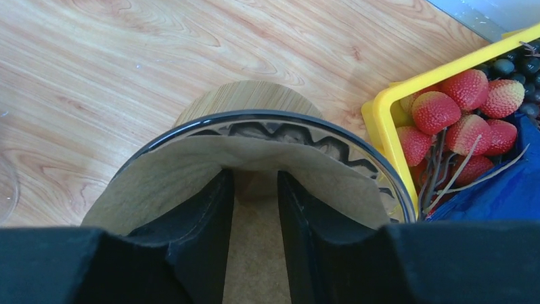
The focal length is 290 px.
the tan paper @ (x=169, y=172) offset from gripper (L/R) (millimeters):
28 left
